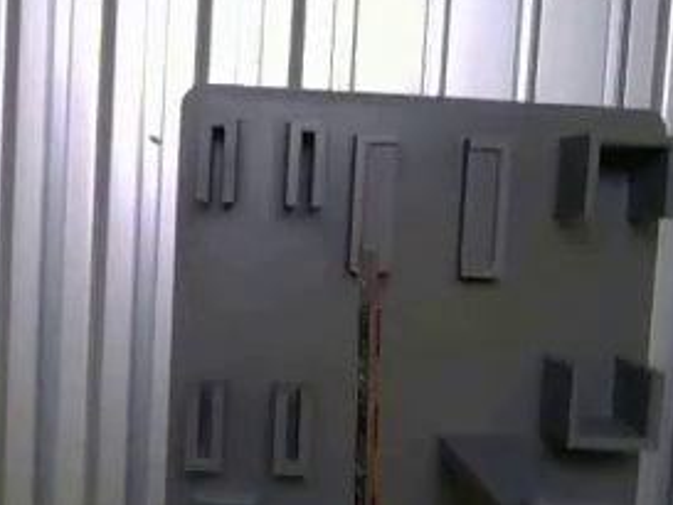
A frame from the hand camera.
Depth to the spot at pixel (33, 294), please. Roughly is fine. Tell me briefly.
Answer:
16in or so.
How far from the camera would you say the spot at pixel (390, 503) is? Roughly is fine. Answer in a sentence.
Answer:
It's roughly 17in from the lens.
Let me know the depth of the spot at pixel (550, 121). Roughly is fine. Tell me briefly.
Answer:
Looks like 17in.
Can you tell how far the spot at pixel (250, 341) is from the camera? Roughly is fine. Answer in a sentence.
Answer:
That's 16in.
